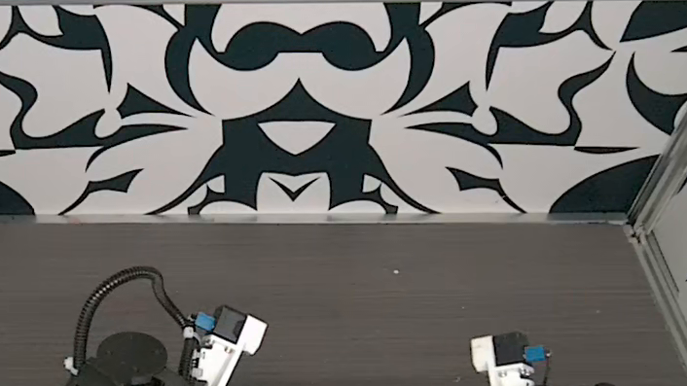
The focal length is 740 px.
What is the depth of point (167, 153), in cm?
117.6
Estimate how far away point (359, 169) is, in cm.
122.9
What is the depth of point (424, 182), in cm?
123.1
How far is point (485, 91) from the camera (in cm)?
111.0
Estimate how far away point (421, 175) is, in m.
1.223
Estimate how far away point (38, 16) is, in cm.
100.4
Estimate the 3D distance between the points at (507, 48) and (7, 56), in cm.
71.2
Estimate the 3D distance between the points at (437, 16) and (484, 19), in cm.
6.5
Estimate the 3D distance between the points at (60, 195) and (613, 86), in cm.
89.4
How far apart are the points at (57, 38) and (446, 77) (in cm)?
56.1
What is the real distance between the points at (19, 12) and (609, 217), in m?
1.011
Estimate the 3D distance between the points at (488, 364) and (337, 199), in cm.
63.3
